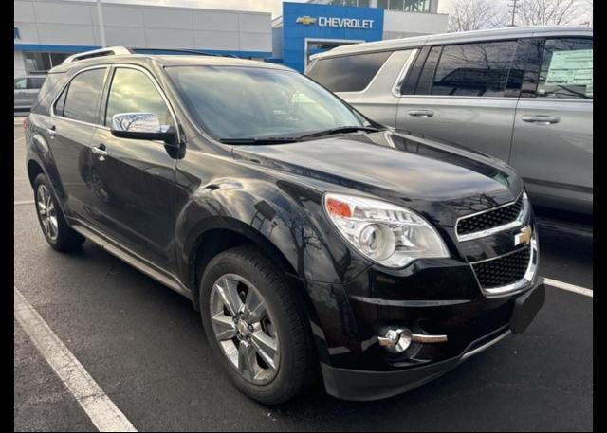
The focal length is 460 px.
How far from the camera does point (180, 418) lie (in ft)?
7.57

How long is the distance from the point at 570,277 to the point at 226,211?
3132mm

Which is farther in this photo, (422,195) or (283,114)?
(283,114)

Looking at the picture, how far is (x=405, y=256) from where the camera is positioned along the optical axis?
2.00 m

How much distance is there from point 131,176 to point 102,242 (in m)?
0.83

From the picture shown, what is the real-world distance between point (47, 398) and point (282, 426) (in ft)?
4.18

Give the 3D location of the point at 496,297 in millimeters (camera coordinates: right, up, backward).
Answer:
(896, -379, -2143)

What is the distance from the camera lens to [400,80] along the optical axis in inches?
202

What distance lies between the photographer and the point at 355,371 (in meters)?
2.02

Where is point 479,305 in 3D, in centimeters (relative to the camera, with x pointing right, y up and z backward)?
(80, -40, -209)

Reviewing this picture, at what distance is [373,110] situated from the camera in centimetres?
529

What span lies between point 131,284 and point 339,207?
2.46 meters

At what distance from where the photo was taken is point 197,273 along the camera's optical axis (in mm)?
2730

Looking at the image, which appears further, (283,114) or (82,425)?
(283,114)

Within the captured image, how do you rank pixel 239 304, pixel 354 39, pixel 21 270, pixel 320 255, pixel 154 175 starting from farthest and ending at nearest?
pixel 354 39
pixel 21 270
pixel 154 175
pixel 239 304
pixel 320 255

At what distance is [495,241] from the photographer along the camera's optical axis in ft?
7.28

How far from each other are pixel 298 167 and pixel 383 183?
44 centimetres

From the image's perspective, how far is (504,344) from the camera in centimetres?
291

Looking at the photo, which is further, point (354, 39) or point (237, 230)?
point (354, 39)

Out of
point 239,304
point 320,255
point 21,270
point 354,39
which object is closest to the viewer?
point 320,255

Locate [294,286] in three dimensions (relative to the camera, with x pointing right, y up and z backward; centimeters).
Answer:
(-4, -32, -211)

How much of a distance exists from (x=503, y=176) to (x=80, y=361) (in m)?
2.70

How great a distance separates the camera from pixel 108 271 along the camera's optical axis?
409cm
